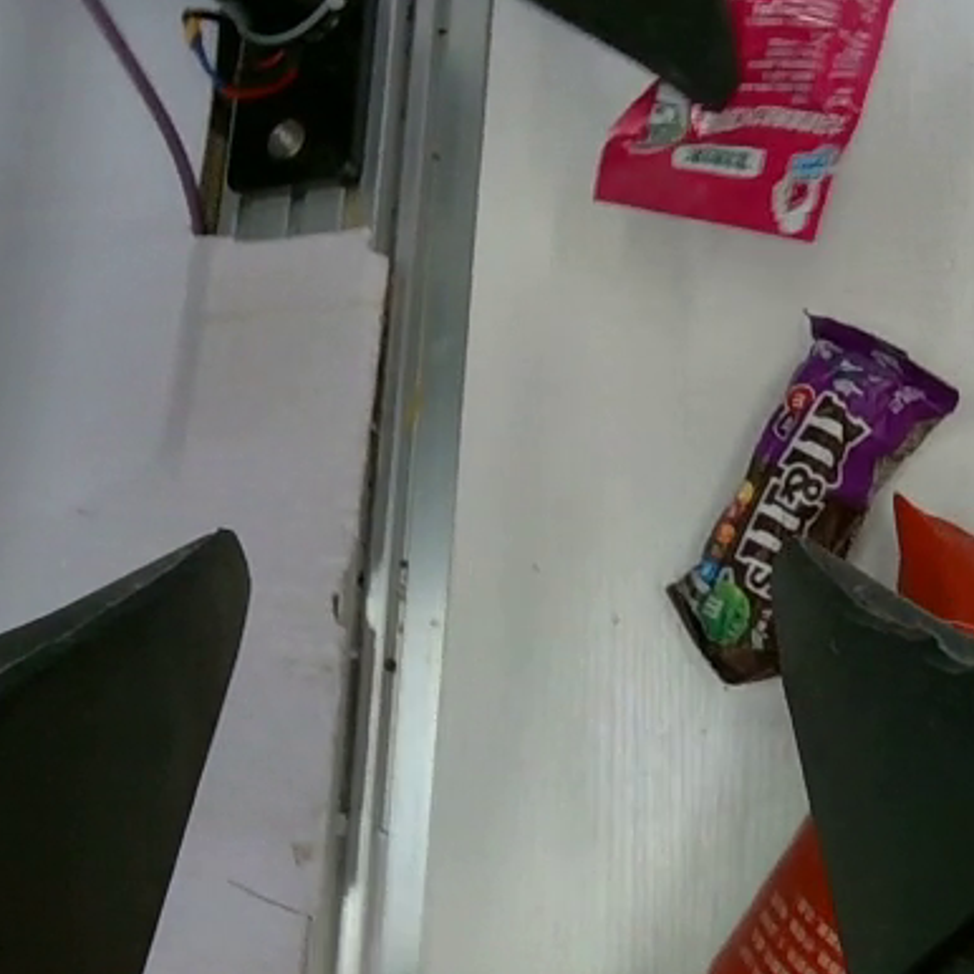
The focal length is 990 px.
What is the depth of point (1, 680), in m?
0.088
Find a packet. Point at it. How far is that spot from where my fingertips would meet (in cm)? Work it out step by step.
Where the fingertips would meet: at (509, 561), depth ≈ 14.9 cm
Packet: at (861, 404), depth ≈ 32.4 cm
Ahead = object depth − fingertip depth = 32.4 − 14.9 = 17.5 cm
Right of the fingertips ≈ 10.8 cm
Down from the fingertips ≈ -3.2 cm
Straight-line distance = √(ahead² + right² + down²) = √(17.5² + 10.8² + (-3.2)²) = 20.8 cm
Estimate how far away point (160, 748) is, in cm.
11.7
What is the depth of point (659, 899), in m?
0.338
